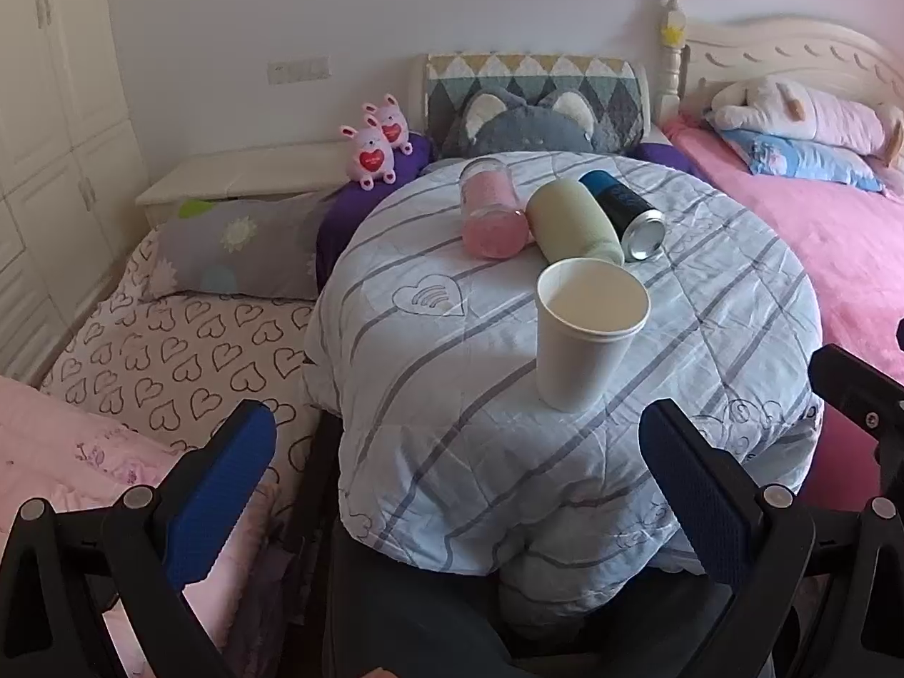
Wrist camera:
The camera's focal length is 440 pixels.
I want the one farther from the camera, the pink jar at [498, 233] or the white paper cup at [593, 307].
The pink jar, by depth.

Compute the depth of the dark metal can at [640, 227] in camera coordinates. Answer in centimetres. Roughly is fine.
The camera is 42 cm from the dark metal can at [640, 227].

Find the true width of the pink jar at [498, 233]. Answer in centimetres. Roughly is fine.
Approximately 6 cm.

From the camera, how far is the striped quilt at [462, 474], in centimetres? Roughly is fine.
32 cm from the camera.

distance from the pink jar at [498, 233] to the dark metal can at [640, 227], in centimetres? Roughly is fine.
It comes to 15 cm.

